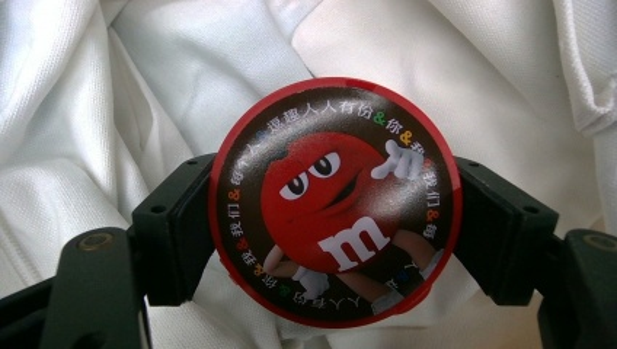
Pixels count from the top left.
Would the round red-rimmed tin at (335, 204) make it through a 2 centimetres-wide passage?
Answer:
nope
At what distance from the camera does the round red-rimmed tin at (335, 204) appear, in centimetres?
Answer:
6.7 centimetres
